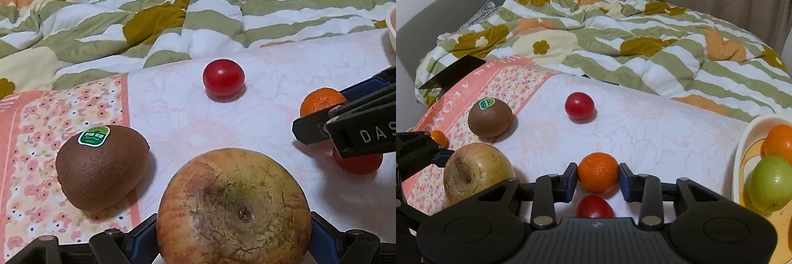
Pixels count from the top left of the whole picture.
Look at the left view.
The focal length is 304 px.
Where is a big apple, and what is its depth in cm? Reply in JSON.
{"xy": [233, 222], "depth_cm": 11.3}
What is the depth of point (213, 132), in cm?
22.2
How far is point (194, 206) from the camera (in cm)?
11.3
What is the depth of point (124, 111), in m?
0.234
